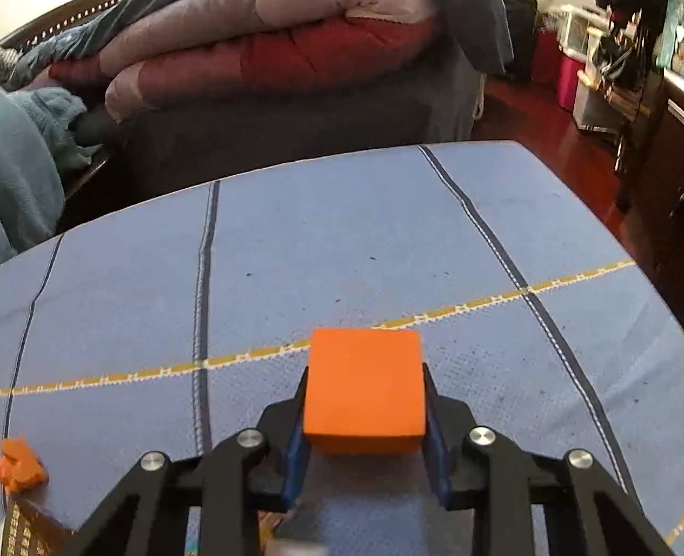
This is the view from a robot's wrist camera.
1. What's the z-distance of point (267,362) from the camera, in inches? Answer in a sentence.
In camera coordinates, point (267,362) has a depth of 5.6 inches.
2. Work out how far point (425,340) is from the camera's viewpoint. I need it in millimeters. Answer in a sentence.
Point (425,340) has a depth from the camera of 142 millimeters.
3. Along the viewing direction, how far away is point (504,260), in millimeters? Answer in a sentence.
In camera coordinates, point (504,260) has a depth of 169 millimeters.
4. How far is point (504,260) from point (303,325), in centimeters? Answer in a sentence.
The actual distance between point (504,260) and point (303,325) is close to 11.3 centimeters.
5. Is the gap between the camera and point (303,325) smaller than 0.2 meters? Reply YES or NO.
YES
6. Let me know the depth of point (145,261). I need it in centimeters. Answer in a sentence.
From the lens, point (145,261) is about 19.0 centimeters away.
